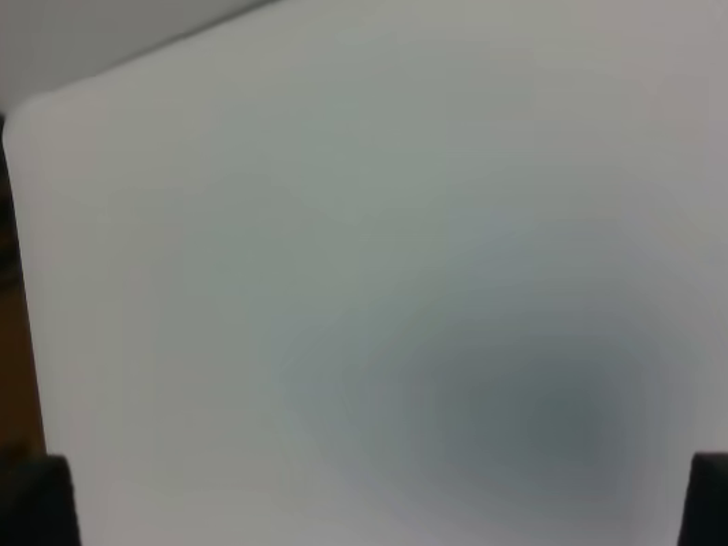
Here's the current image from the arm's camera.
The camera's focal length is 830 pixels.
### The surface at <262, 523> is how far from the camera? Answer in mm.
468

### Along the viewing direction, how far away is the surface at <595, 56>? Answer in mm.
479

### I'd like to know the distance between the surface at <656, 449> and the surface at <611, 73>. Answer in mm.
209

### Of the surface at <127, 431> and the surface at <656, 449>, which one is farther from the camera?
surface at <127, 431>

### Tell me how far into the scene the surface at <36, 177> sits, measured from the camera. Answer in mm.
573

### Estimate the distance between the camera and the surface at <611, 73>. Answer in mm.
474

